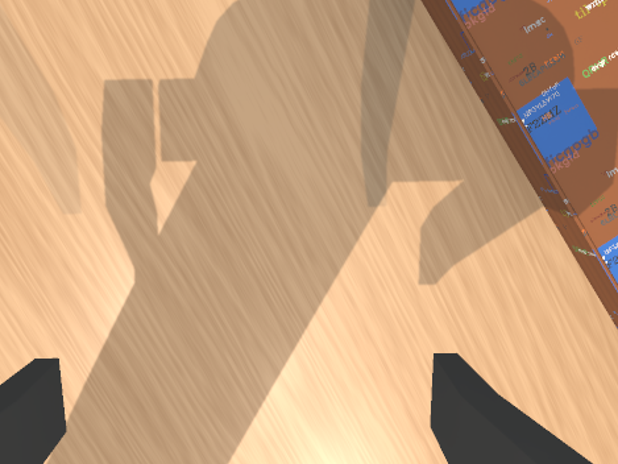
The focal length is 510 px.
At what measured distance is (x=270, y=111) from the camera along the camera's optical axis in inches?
6.53

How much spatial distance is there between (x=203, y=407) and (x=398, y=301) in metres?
0.079

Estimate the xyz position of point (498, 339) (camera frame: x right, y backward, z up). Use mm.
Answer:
(67, -182, -38)

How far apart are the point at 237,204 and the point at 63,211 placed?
58 mm

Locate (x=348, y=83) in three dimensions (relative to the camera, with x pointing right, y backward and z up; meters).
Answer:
(0.013, -0.166, 0.048)

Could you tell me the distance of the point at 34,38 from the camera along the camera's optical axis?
158 mm

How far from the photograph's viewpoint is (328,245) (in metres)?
0.174

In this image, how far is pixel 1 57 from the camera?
158 millimetres

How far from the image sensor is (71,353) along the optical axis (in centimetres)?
17.5

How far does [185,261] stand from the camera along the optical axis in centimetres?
17.2

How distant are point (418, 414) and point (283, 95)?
0.121 meters

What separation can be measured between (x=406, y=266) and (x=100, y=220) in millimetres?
105

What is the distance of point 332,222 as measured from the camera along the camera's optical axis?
0.173 metres

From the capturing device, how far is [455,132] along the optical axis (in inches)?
6.70

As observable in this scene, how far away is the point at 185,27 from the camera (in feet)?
0.526

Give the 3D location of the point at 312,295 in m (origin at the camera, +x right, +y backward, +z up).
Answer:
(0.001, -0.176, -0.022)

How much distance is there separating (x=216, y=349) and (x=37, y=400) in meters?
0.075

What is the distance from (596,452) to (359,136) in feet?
0.476
